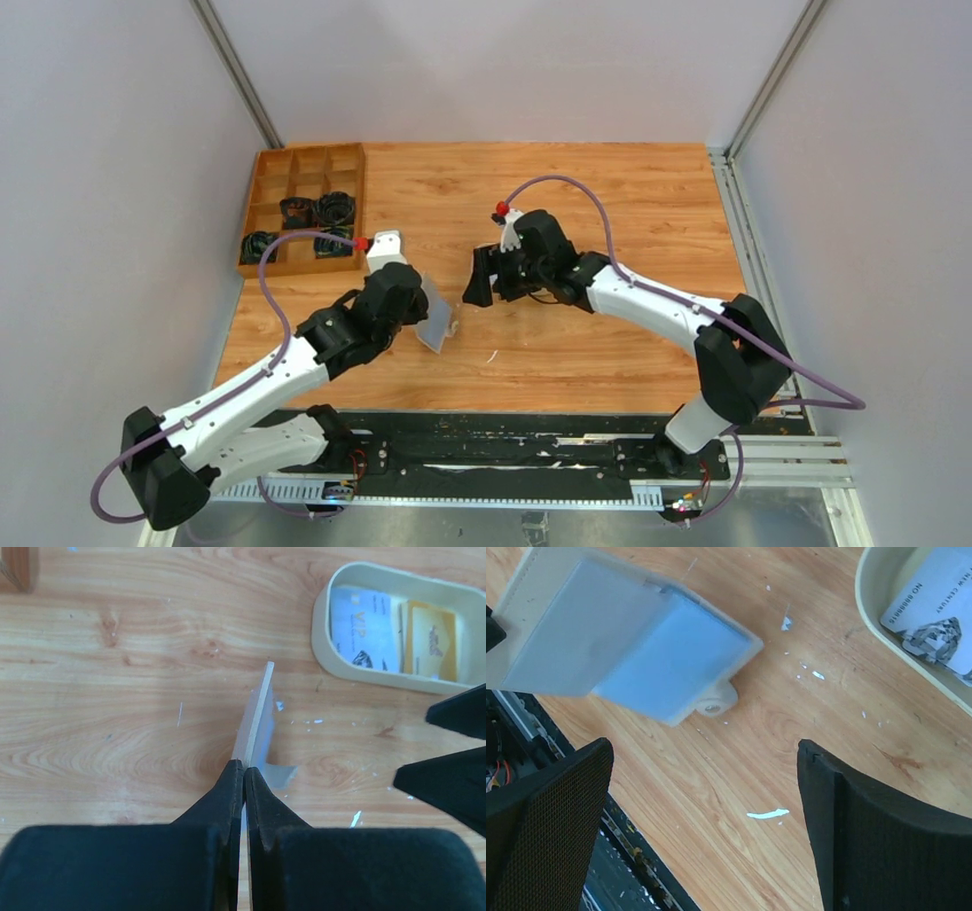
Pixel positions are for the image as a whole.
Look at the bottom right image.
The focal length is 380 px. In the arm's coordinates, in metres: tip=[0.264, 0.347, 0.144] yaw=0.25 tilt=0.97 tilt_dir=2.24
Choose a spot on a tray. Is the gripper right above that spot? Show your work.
Tray: at (877, 571)
Spot straight below the gripper: (802, 726)
Gap right in the image ≈ 0.051 m
Gap up in the image ≈ 0.089 m
Image right, in the arm's axes = (cos(yaw), sin(yaw)) = (cos(0.25), sin(0.25)) = (0.969, 0.247)
Image up, in the arm's axes = (-sin(yaw), cos(yaw)) = (-0.247, 0.969)
Move = gap right × image right + gap up × image up = 0.051 × (0.969, 0.247) + 0.089 × (-0.247, 0.969) = (0.027, 0.099) m
New position = tip + move = (0.264, 0.347) + (0.027, 0.099) = (0.291, 0.446) m
Length of the move = √(0.027² + 0.099²) = 0.103 m
Lined up (within 0.02 m)? 0.103 ≥ 0.02, so no
